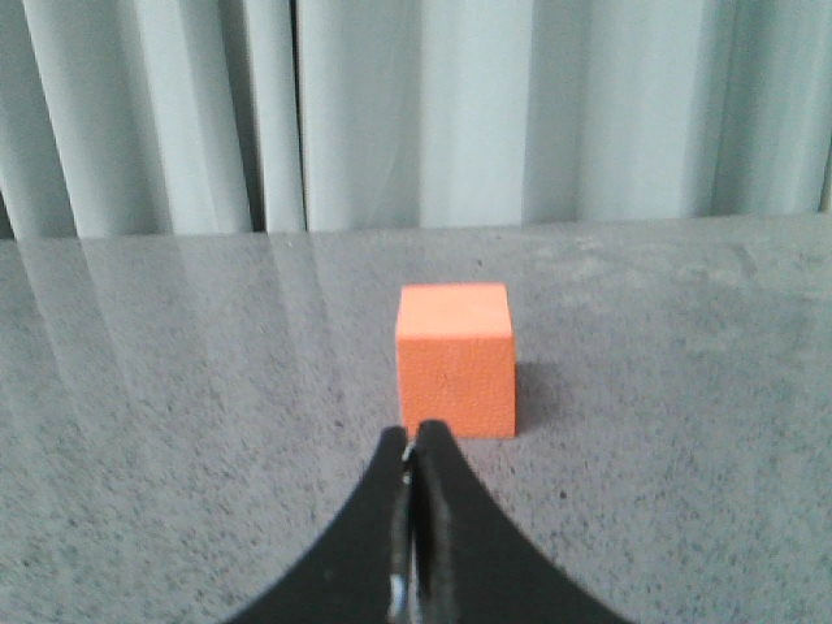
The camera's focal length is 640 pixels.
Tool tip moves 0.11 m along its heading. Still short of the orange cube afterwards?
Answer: Yes.
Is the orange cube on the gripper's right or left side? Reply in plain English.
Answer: Easy: right.
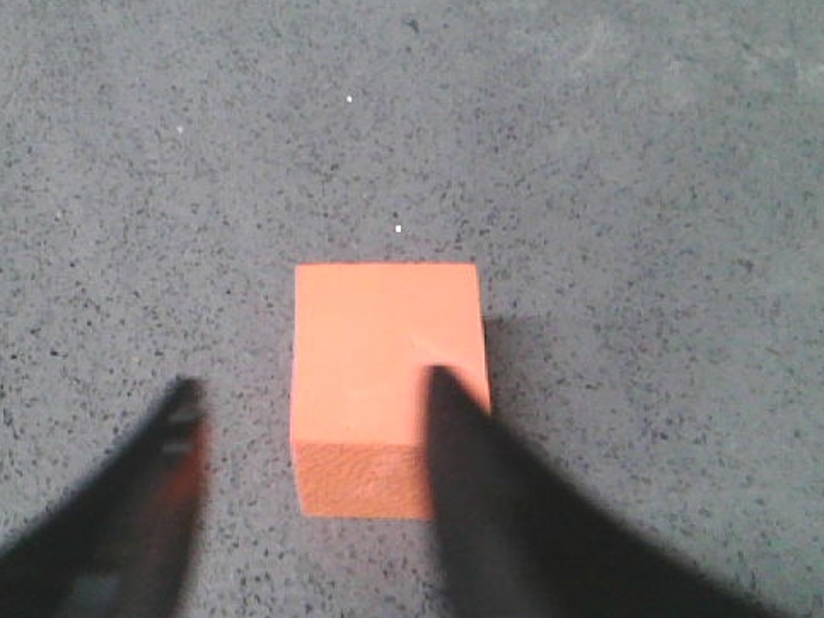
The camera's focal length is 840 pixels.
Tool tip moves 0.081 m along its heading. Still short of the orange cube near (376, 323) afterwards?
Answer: Yes.
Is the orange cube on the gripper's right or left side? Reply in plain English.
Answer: Easy: right.
